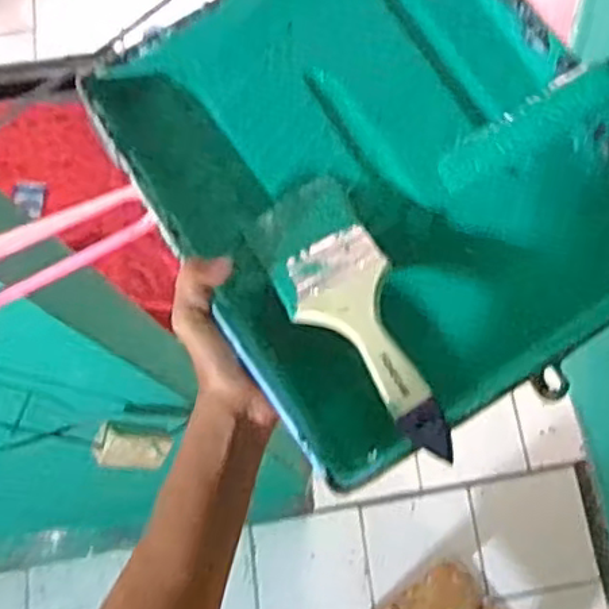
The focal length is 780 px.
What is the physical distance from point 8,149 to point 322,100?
105.7 cm

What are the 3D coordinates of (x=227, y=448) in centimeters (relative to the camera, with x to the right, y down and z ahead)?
(-4.4, 8.8, 49.0)

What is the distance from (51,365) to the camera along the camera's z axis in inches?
46.10

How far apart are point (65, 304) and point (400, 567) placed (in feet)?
4.414

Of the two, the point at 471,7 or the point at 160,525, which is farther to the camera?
the point at 471,7

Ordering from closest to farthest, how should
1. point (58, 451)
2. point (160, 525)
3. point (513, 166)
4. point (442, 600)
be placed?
1. point (160, 525)
2. point (513, 166)
3. point (442, 600)
4. point (58, 451)

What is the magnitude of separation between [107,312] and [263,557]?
1222mm

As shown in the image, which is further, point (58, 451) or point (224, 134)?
point (58, 451)

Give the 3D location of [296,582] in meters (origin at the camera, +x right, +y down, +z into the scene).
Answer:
(-0.013, 0.759, 2.152)

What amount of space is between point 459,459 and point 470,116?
174.8cm

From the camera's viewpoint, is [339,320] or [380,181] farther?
[380,181]

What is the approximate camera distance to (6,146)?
1.493 m

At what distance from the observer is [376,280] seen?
504 mm

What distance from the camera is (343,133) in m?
0.569

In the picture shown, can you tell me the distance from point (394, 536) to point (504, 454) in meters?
0.382

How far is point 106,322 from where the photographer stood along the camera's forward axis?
1196 mm

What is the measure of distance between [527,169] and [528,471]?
1.757 meters

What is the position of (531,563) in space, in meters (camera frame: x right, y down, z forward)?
(0.618, 0.706, 2.040)

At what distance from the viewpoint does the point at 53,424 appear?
119.6cm

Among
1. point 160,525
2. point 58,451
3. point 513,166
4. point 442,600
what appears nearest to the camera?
point 160,525

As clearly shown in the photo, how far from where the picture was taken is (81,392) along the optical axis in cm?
121.0

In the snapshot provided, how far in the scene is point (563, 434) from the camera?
6.930ft

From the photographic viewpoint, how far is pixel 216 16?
58.6 centimetres
